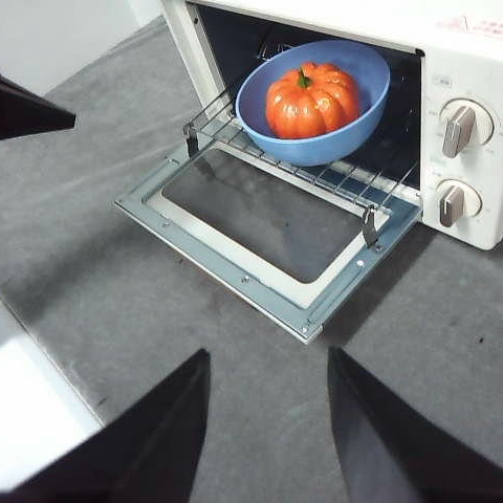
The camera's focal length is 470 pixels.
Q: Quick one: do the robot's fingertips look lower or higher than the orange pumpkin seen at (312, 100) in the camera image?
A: lower
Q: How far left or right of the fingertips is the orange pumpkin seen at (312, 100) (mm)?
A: right by 38
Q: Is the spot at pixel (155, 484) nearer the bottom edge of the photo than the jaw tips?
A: yes
